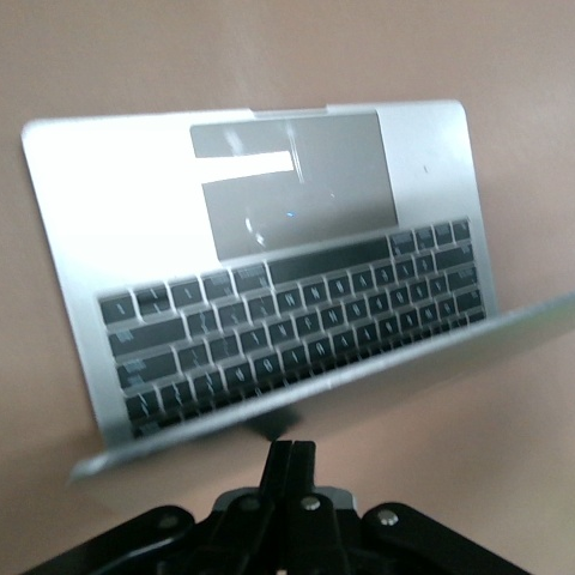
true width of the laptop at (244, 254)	17 cm
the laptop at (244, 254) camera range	28 cm
